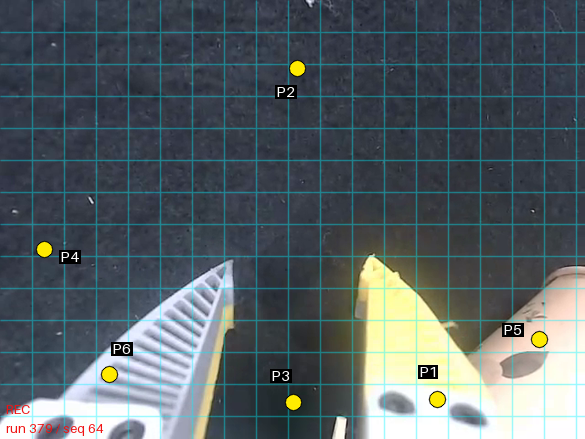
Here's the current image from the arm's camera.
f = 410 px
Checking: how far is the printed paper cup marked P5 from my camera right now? The printed paper cup marked P5 appears at a camera distance of 13.3 cm.
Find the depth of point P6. Point P6 has a depth from the camera of 8.4 cm.
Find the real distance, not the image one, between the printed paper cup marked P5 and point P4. Measured in 3D, the distance from the printed paper cup marked P5 to point P4 is 16.1 cm.
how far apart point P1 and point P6 The actual distance between point P1 and point P6 is close to 6.4 cm.
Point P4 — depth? From where the picture was taken, point P4 is about 13.3 cm away.
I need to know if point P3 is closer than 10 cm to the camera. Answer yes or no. no
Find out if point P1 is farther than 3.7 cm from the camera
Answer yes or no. yes
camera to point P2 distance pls From where the picture was taken, point P2 is about 16.3 cm away.
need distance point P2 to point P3 From point P2 to point P3 it is 12.5 cm.
